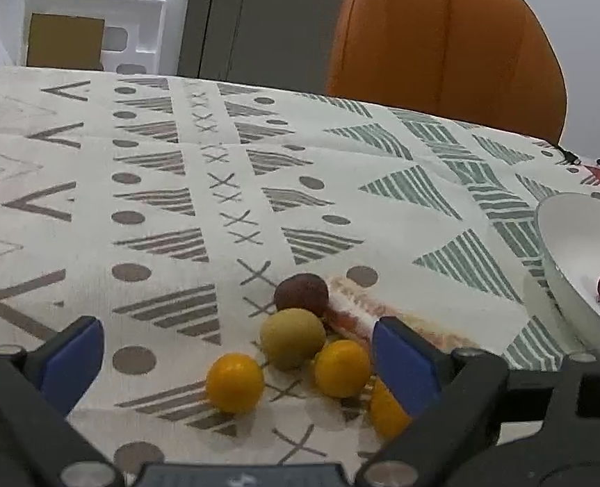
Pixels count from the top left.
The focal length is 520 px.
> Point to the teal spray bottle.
I'd need a view that shows the teal spray bottle, and this one doesn't.
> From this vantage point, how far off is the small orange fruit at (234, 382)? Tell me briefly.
The small orange fruit at (234, 382) has a depth from the camera of 7.7 inches.
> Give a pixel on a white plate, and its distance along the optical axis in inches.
(573, 238), 14.1 inches
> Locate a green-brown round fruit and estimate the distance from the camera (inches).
(292, 339), 8.8 inches
